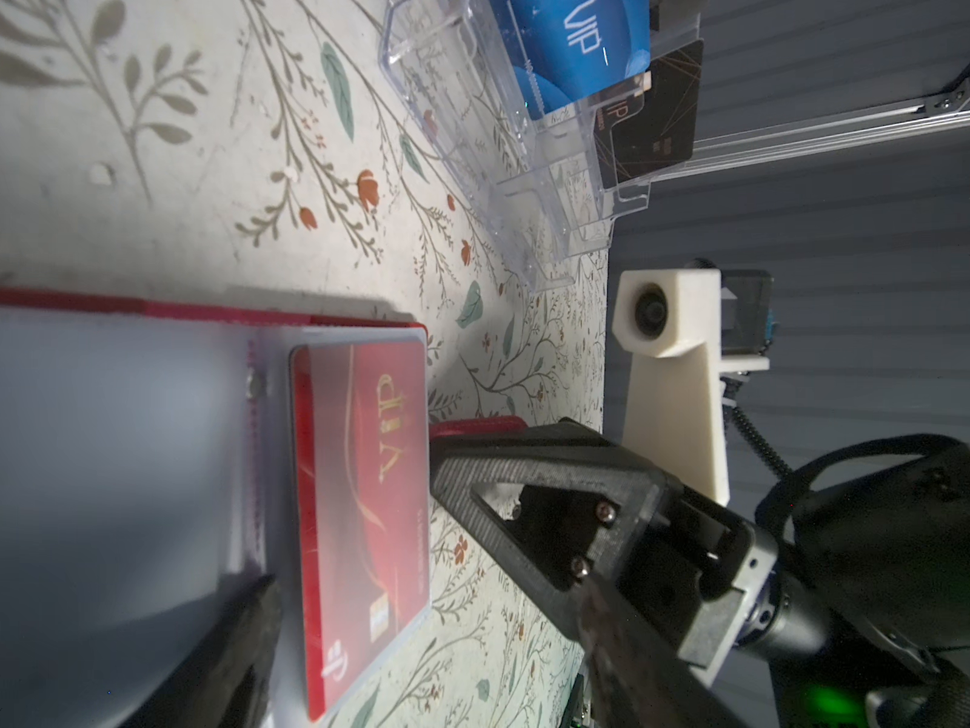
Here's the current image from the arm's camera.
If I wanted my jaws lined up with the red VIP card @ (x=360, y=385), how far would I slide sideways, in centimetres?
Maybe 1.7 cm left.
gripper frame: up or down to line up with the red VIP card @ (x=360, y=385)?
Move up.
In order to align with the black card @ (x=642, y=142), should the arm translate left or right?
Right.
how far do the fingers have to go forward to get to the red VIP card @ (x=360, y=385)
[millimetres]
29 mm forward.
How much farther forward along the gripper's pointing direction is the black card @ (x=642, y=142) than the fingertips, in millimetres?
It's 209 mm.
